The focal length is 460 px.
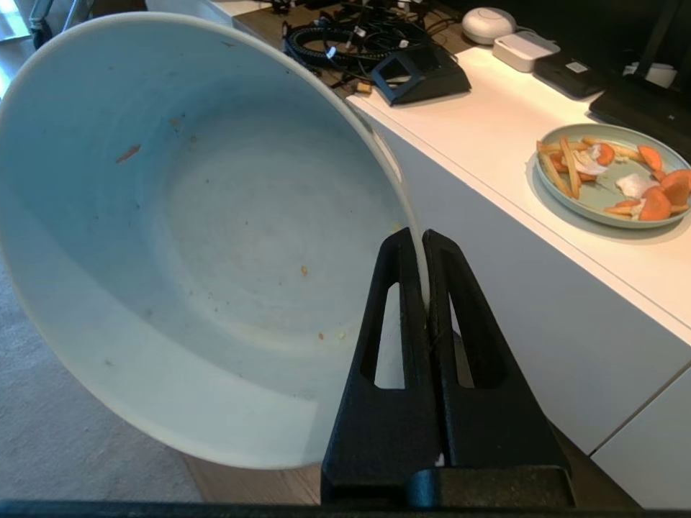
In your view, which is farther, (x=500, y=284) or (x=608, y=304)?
(x=500, y=284)

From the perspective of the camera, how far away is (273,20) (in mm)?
922

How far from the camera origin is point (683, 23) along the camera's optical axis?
2.121 feet

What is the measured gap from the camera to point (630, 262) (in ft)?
1.620

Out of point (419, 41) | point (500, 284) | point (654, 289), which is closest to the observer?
point (654, 289)

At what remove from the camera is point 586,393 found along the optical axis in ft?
1.917

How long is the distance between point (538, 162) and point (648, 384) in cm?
29.3

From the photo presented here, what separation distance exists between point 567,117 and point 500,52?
0.196m

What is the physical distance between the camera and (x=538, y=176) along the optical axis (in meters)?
0.592

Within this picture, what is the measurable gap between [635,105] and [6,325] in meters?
1.201

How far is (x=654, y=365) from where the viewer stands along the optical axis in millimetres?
469

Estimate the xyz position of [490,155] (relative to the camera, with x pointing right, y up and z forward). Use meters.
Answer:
(0.198, 0.141, 0.623)

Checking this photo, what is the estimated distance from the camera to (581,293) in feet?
1.669

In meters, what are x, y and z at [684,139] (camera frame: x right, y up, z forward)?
(0.475, 0.168, 0.613)

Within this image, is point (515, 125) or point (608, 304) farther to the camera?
point (515, 125)

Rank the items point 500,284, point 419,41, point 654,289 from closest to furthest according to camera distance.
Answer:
1. point 654,289
2. point 500,284
3. point 419,41

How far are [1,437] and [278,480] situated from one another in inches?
18.54

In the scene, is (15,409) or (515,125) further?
(15,409)

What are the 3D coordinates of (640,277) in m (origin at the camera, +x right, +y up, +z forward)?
(0.320, -0.020, 0.480)

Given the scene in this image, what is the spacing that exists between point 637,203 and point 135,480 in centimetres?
83.3

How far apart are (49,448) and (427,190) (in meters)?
0.743

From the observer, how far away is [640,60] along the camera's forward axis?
746mm

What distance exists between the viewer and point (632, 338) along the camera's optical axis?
1.568 feet
